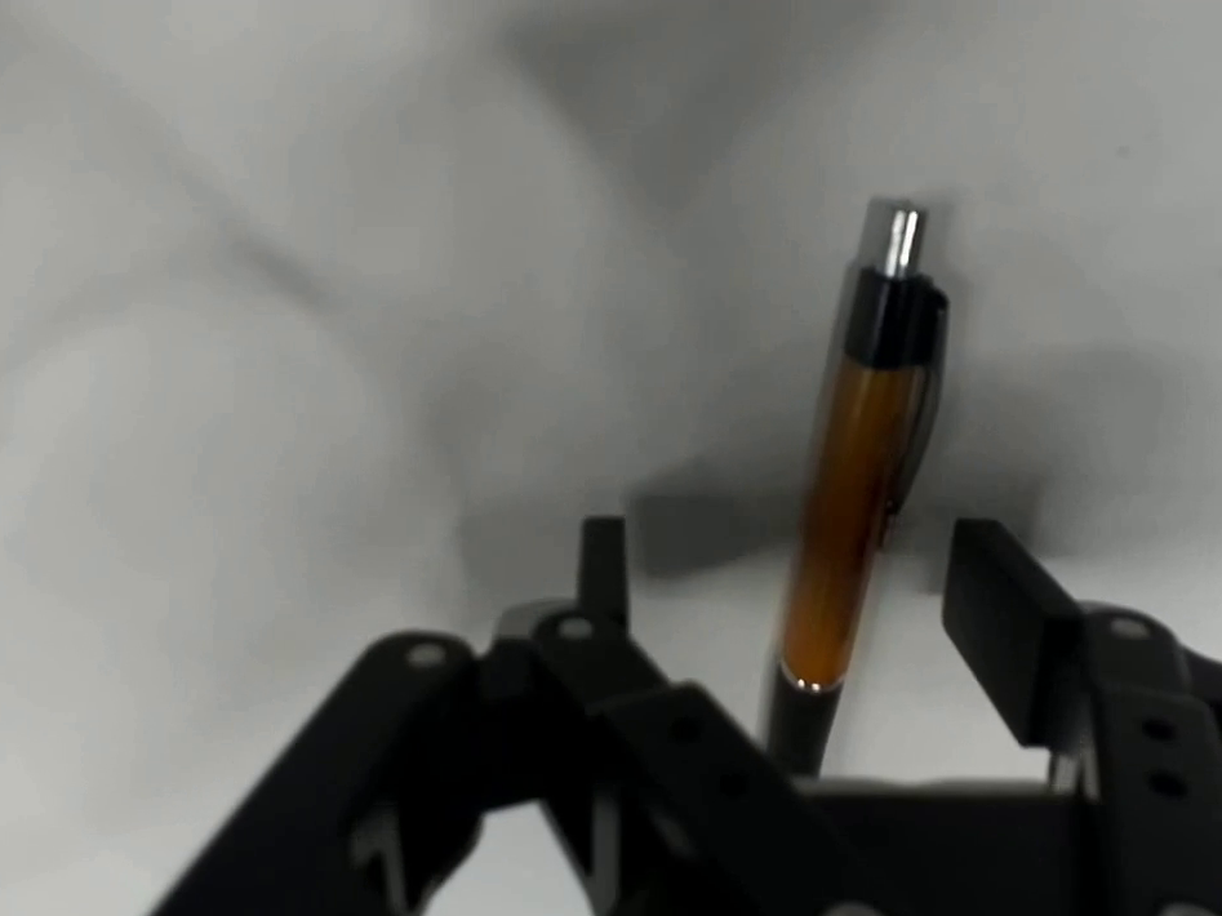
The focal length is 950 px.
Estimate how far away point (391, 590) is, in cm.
18.2
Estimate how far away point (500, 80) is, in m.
0.14
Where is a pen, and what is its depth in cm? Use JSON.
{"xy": [849, 496], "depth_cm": 16.2}
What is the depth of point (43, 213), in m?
0.15
